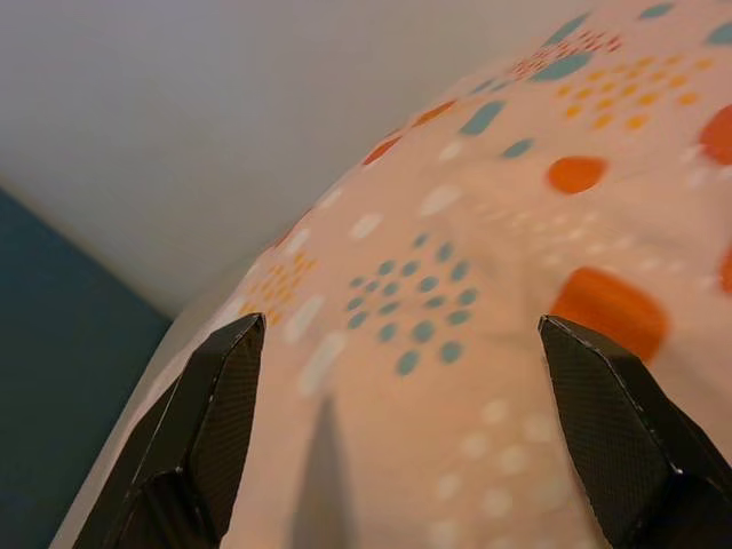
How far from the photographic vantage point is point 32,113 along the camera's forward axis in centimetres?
83.5

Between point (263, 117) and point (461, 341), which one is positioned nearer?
point (461, 341)

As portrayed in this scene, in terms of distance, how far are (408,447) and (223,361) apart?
0.065 meters

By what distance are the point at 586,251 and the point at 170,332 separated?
959 millimetres

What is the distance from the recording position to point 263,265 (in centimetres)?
26.2

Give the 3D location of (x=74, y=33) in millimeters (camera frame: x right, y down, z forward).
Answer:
(-523, -417, 808)

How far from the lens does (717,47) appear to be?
16.9 cm

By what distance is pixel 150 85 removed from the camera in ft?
2.696

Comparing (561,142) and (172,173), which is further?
(172,173)

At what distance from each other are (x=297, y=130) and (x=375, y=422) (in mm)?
771

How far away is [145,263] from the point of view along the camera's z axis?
0.920 m

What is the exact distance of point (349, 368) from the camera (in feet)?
0.513

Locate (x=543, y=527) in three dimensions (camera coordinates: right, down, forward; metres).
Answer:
(0.039, 0.058, 0.101)

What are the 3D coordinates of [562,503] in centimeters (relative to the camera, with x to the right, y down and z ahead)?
(4.4, 5.3, 10.2)

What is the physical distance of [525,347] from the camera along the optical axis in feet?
0.408

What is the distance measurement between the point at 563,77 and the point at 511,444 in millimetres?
175

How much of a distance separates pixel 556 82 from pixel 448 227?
95 millimetres

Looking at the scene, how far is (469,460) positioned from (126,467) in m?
0.085

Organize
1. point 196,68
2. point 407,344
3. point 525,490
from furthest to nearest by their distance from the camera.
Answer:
point 196,68 → point 407,344 → point 525,490

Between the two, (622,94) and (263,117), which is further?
(263,117)

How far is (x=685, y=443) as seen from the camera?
70mm

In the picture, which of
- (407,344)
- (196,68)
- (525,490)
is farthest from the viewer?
(196,68)

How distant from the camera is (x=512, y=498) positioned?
10.6 centimetres
